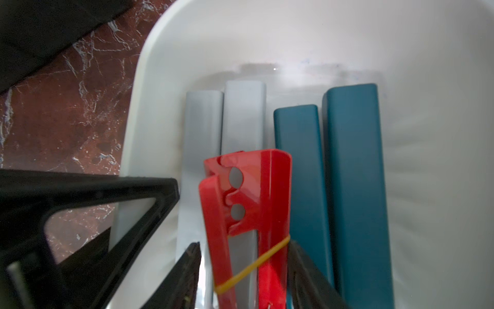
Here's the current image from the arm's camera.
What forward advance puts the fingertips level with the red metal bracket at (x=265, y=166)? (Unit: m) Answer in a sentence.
Looking down the gripper's axis, the fingertips are behind the red metal bracket at (x=265, y=166) by 0.018 m.
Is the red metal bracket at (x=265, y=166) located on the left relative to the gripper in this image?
No.
